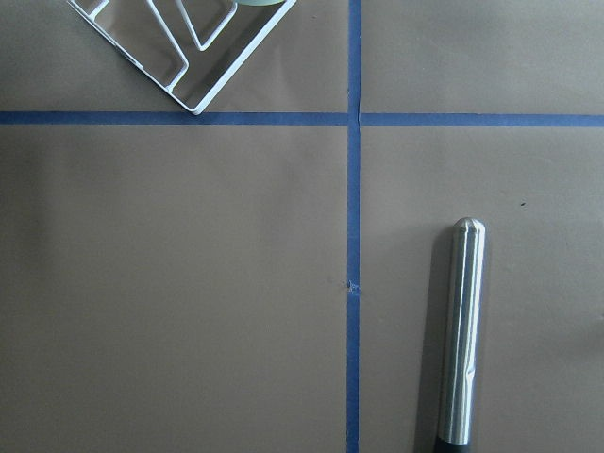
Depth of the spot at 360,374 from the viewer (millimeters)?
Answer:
351 millimeters
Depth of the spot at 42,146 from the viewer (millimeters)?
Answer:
335 millimeters
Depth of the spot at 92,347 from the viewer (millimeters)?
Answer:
343 millimeters
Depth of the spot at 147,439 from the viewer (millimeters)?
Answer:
347 millimeters
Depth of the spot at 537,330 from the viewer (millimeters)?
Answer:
354 millimeters
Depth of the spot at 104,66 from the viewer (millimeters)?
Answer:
334 millimeters
